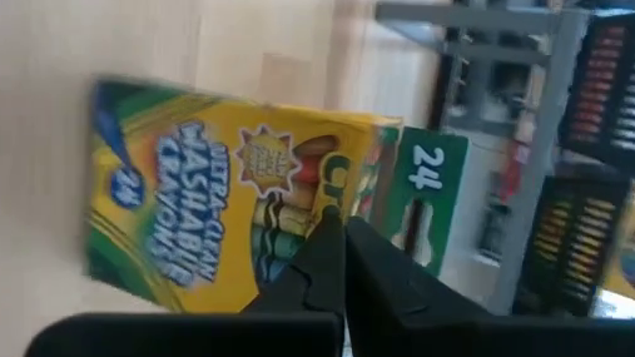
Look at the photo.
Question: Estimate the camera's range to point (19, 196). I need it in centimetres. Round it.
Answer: 12 cm

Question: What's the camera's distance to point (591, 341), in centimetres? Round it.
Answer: 4 cm

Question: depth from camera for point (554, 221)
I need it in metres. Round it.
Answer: 0.29 m

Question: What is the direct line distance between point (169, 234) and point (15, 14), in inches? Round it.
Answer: 3 in

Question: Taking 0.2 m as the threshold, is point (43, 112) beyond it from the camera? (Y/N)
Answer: N

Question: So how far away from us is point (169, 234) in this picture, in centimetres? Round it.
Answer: 13 cm

